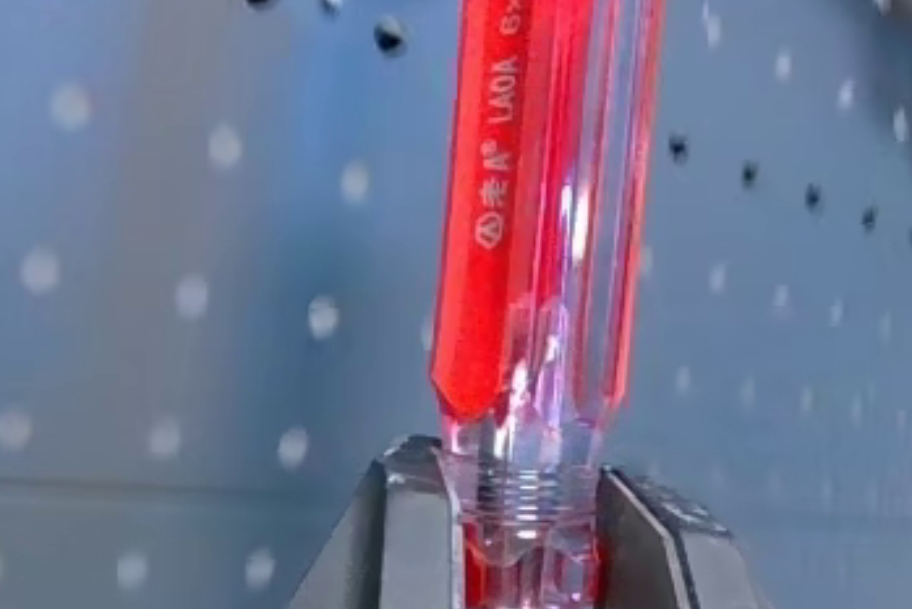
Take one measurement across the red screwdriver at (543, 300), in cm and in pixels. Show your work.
Real size ~ 3.2 cm
Edges: (440, 292), (630, 308)
Size in the image = sqrt((630 - 440)**2 + (308 - 292)**2) = 191 px
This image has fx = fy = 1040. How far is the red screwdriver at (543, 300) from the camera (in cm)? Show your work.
Depth = focal length * real size / size in the image = 1040 * 3.2 / 191 = 17.4 cm
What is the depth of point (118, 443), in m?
0.160
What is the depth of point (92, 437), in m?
0.158
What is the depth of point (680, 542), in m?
0.149
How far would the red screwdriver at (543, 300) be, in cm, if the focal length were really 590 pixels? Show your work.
Depth = focal length * real size / size in the image = 590 * 3.2 / 191 = 9.9 cm
